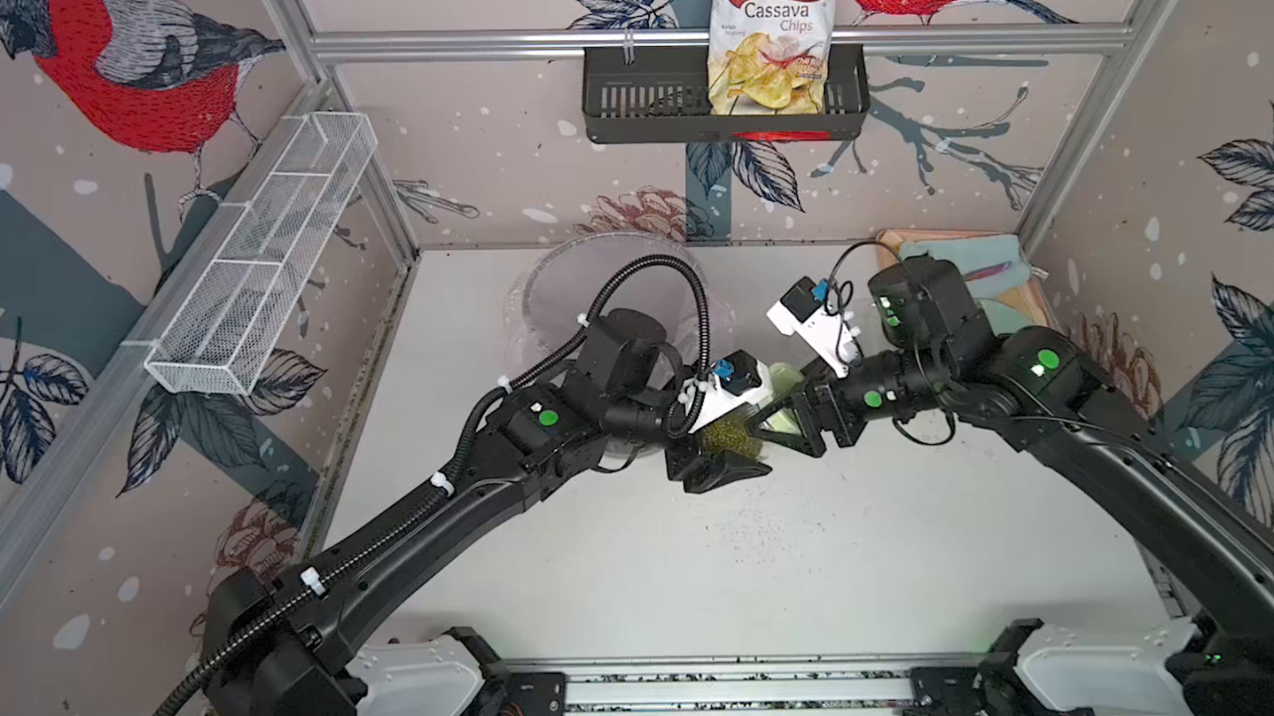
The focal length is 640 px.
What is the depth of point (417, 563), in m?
0.44
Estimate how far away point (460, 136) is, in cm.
110.6
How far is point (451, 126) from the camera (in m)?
1.09
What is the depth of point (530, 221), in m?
1.25
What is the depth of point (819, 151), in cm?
114.8
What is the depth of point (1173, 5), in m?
0.91
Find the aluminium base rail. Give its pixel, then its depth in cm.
(787, 708), 75.5 cm
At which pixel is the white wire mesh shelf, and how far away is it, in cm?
(317, 165), 92.9 cm
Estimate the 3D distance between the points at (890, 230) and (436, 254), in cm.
87.9
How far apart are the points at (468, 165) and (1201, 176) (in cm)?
110.6
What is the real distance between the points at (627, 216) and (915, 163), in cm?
54.3
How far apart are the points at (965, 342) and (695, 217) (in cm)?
79.5
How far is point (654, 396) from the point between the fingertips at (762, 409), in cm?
11.6
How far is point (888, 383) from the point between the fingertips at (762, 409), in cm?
14.5
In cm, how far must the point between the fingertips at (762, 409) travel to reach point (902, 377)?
15.3
